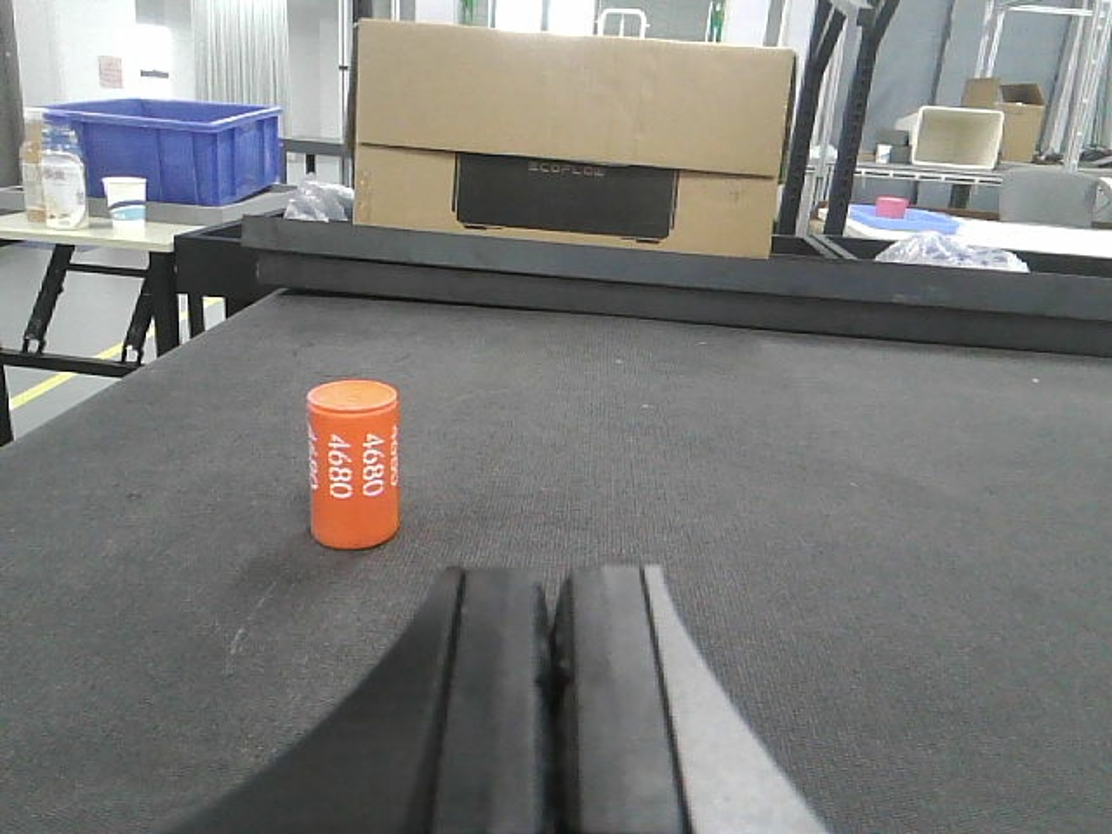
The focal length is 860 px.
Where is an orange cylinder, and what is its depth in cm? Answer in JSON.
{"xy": [351, 463], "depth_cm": 41.5}
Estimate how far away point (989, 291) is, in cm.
88.6
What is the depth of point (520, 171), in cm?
90.2
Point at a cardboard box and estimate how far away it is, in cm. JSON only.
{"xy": [574, 131], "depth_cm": 89.1}
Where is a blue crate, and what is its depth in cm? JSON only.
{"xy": [165, 146], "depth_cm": 142.2}
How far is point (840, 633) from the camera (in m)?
0.396
